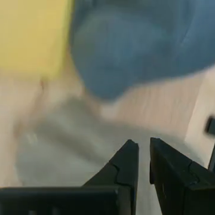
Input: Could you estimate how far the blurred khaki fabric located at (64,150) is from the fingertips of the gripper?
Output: 14.8 cm.
